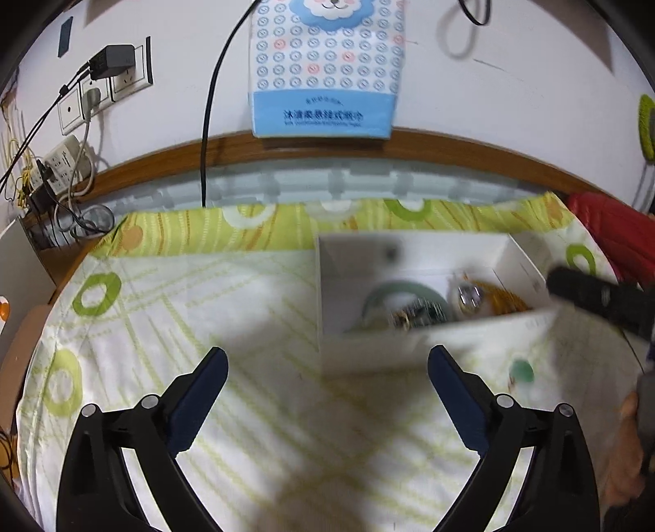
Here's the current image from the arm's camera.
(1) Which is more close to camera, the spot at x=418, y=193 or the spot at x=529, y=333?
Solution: the spot at x=529, y=333
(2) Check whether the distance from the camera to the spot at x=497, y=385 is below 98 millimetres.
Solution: no
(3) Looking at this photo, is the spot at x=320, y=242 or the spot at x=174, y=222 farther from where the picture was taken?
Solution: the spot at x=174, y=222
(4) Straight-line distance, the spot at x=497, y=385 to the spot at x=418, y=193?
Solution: 290 millimetres
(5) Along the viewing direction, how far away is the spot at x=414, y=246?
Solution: 199 millimetres
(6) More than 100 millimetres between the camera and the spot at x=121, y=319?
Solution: yes
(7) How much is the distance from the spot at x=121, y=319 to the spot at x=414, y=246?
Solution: 270 millimetres
